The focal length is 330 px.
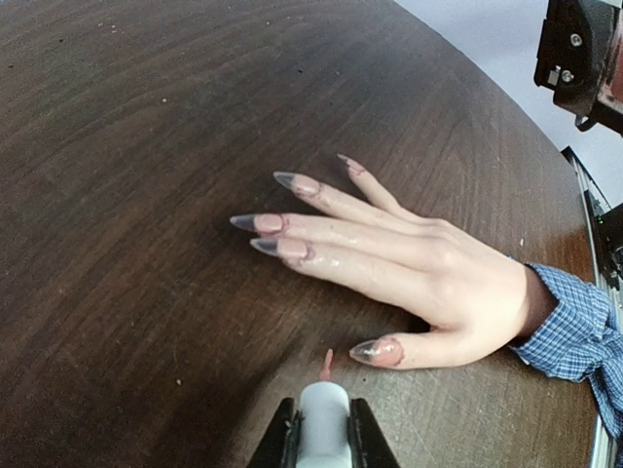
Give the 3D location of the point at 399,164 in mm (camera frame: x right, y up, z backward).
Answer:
(58, 58, -229)

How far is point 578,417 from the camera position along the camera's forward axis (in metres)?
0.205

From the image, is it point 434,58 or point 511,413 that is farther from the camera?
point 434,58

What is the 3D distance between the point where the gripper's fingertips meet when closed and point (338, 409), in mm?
12

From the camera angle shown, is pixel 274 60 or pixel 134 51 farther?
pixel 274 60

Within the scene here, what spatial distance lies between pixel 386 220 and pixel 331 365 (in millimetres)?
77

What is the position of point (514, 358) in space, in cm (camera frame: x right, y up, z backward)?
(13.9, -8.2, -19.7)

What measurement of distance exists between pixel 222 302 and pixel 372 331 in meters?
0.075

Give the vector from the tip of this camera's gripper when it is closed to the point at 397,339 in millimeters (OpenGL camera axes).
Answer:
(32, 12, -40)

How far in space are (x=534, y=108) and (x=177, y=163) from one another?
2.081ft

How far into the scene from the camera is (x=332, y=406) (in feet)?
0.279

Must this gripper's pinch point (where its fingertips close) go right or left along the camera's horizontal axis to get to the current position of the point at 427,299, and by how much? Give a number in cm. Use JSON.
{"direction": "right", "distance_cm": 5.0}

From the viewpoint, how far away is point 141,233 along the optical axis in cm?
13.2

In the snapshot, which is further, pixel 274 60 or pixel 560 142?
pixel 560 142

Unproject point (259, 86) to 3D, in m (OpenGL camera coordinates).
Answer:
(-0.041, 0.108, -0.205)

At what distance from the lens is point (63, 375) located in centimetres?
9.3

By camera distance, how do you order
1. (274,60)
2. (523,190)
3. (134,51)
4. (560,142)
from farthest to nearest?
(560,142) → (523,190) → (274,60) → (134,51)

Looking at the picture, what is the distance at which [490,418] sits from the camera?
166 millimetres

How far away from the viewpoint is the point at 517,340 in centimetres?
17.6

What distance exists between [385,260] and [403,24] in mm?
429

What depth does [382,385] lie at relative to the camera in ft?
0.487

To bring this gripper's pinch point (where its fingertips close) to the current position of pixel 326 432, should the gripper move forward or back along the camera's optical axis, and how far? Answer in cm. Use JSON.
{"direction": "back", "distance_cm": 2.1}

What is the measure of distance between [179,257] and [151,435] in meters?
0.076

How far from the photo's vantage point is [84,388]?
0.095m

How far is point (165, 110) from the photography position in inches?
6.48

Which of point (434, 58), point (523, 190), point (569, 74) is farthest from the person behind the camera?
point (434, 58)

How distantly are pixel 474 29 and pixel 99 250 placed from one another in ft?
2.041
